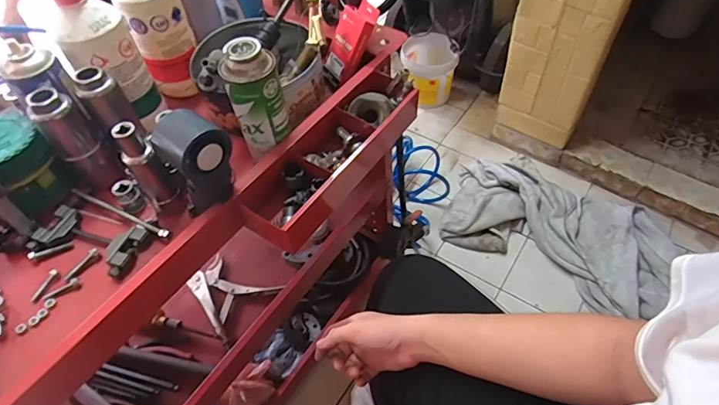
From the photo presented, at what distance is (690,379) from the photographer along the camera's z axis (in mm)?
231

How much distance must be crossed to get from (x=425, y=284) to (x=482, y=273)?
674 millimetres

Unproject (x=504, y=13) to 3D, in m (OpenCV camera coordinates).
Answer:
(0.503, -0.651, 1.520)

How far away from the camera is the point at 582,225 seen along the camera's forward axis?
1312mm

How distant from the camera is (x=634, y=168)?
142.6 cm

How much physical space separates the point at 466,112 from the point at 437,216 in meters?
0.53

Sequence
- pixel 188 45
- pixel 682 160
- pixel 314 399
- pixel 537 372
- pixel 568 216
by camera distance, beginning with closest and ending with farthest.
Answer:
pixel 537 372
pixel 188 45
pixel 314 399
pixel 568 216
pixel 682 160

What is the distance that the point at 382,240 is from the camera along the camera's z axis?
119.5 cm

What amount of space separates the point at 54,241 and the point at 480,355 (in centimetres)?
54.3

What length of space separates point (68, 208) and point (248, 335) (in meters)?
0.34

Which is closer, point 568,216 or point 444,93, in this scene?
point 568,216

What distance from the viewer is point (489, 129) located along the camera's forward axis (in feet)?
5.33

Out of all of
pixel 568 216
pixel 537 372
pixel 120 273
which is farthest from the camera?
pixel 568 216

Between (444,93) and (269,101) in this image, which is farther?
(444,93)

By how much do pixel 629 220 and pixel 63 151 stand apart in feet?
4.56

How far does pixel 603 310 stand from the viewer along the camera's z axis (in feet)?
3.90

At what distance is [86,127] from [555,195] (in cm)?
121.7

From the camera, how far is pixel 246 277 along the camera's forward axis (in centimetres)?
91.2

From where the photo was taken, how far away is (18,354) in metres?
0.52

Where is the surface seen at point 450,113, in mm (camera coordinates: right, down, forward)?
(355, -344, 1716)

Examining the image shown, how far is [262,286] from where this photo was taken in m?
0.90

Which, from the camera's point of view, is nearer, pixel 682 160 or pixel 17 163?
pixel 17 163

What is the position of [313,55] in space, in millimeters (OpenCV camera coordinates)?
(-65, -216, 661)
